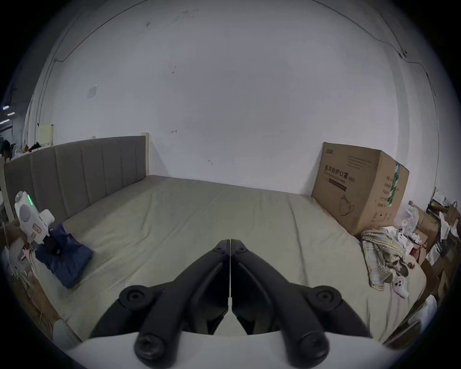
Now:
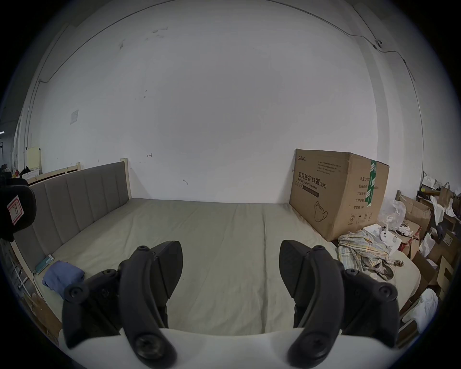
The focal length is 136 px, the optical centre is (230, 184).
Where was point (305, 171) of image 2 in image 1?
[333, 164]
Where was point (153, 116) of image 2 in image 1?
[181, 92]
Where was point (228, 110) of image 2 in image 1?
[261, 94]
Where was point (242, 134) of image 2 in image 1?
[274, 119]
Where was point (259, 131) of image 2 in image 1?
[291, 119]
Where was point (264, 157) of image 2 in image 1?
[293, 146]
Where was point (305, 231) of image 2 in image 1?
[331, 223]
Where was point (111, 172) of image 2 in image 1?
[131, 146]
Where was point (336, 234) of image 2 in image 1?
[360, 229]
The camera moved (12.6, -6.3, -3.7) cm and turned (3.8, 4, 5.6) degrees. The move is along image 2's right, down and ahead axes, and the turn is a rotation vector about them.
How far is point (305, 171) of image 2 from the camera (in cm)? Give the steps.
Same point in image 1: (333, 164)
Lens distortion: too large to triangulate
Depth by eye ≈ 92.0 cm
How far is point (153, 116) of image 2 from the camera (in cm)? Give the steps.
Same point in image 1: (181, 92)
Lens distortion: too large to triangulate
Depth by eye ≈ 94.6 cm
